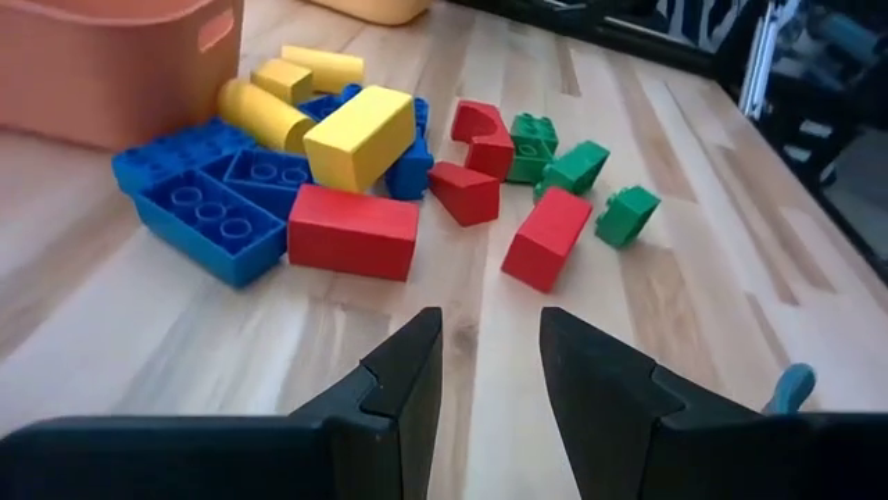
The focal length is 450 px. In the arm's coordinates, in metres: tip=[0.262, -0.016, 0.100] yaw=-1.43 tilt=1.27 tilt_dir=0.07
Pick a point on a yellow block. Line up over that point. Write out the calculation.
Yellow block: at (355, 143)
Where the gripper would land: (418, 494)
Gap right in the image ≈ -0.052 m
Gap up in the image ≈ 0.130 m
Image right, in the arm's axes = (cos(yaw), sin(yaw)) = (cos(-1.43), sin(-1.43)) = (0.140, -0.990)
Image up, in the arm's axes = (-sin(yaw), cos(yaw)) = (0.990, 0.140)
Move = gap right * image right + gap up * image up = -0.052 * (0.140, -0.990) + 0.130 * (0.990, 0.140) = (0.121, 0.070) m
New position = tip + move = (0.262, -0.016) + (0.121, 0.070) = (0.383, 0.054) m
Length of the move = sqrt(0.121^2 + 0.070^2) = 0.140 m
Already lined up (within 0.02 m)? 0.140 >= 0.02, so no
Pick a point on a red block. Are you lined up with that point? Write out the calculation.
Red block: at (350, 228)
Where the gripper would land: (418, 494)
Gap right in the image ≈ -0.047 m
Gap up in the image ≈ 0.099 m
Image right, in the arm's axes = (cos(yaw), sin(yaw)) = (cos(-1.43), sin(-1.43)) = (0.140, -0.990)
Image up, in the arm's axes = (-sin(yaw), cos(yaw)) = (0.990, 0.140)
Move = gap right * image right + gap up * image up = -0.047 * (0.140, -0.990) + 0.099 * (0.990, 0.140) = (0.091, 0.060) m
New position = tip + move = (0.262, -0.016) + (0.091, 0.060) = (0.353, 0.044) m
Length of the move = sqrt(0.091^2 + 0.060^2) = 0.109 m
Lined up (within 0.02 m)? 0.109 >= 0.02, so no
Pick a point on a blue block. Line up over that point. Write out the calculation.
Blue block: at (224, 231)
Where the gripper would land: (418, 494)
Gap right in the image ≈ -0.103 m
Gap up in the image ≈ 0.094 m
Image right, in the arm's axes = (cos(yaw), sin(yaw)) = (cos(-1.43), sin(-1.43)) = (0.140, -0.990)
Image up, in the arm's axes = (-sin(yaw), cos(yaw)) = (0.990, 0.140)
Move = gap right * image right + gap up * image up = -0.103 * (0.140, -0.990) + 0.094 * (0.990, 0.140) = (0.079, 0.115) m
New position = tip + move = (0.262, -0.016) + (0.079, 0.115) = (0.341, 0.099) m
Length of the move = sqrt(0.079^2 + 0.115^2) = 0.140 m
Already lined up (within 0.02 m)? 0.140 >= 0.02, so no
